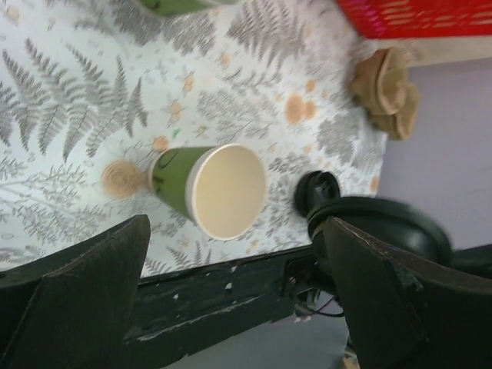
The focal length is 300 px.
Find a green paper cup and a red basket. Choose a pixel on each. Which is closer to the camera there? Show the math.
Green paper cup: at (216, 186), depth ≈ 32.0 cm
Red basket: at (377, 18), depth ≈ 49.5 cm
Comparison: 32.0 < 49.5
Closer: green paper cup
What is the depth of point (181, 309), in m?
0.399
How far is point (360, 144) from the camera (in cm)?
64.6
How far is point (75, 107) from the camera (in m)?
0.271
